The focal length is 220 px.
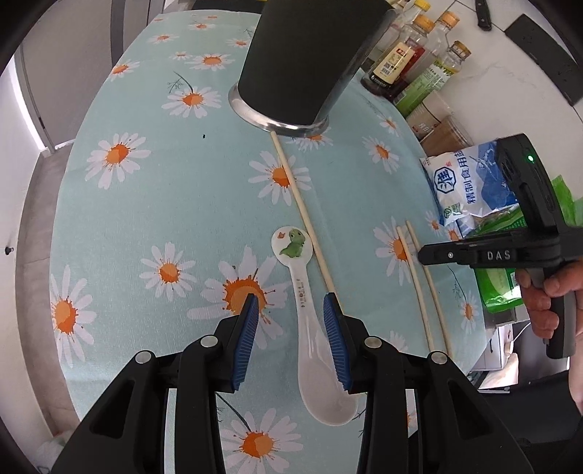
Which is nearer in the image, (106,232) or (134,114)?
(106,232)

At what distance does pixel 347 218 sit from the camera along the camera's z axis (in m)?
0.196

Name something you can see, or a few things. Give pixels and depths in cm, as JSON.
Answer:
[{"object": "white ceramic spoon", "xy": [304, 313], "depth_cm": 14.7}, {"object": "black utensil holder", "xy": [305, 61], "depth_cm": 13.6}]

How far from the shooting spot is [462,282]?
0.786 feet

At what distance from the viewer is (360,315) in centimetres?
16.8

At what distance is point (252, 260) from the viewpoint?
0.152m

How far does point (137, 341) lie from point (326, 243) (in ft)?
0.511

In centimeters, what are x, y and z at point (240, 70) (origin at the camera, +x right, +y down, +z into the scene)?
(-6.9, -22.9, 22.8)

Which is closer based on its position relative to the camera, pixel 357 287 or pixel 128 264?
pixel 128 264

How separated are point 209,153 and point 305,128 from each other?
0.102 m

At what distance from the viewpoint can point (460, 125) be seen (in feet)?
0.840

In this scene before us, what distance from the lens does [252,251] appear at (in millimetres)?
155

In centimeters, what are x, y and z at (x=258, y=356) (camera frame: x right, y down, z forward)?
(-2.2, 7.2, 13.1)

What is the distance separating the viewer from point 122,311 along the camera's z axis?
10.8 centimetres

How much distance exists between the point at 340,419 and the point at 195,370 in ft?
0.314

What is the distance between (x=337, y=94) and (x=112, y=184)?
0.214m

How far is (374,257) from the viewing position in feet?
0.632

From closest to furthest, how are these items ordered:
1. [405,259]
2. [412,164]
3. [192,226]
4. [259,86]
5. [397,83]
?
[192,226] < [259,86] < [405,259] < [412,164] < [397,83]
